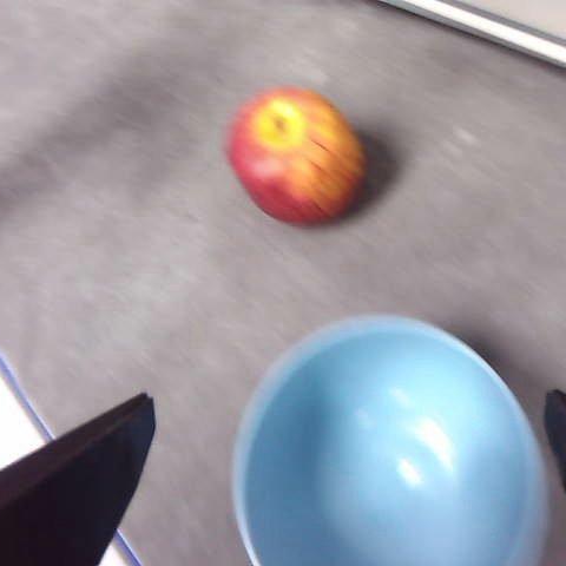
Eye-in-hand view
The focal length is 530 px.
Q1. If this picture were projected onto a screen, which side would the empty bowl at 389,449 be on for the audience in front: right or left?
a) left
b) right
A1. b

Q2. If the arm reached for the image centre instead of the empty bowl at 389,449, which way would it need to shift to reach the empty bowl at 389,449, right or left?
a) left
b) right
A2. b

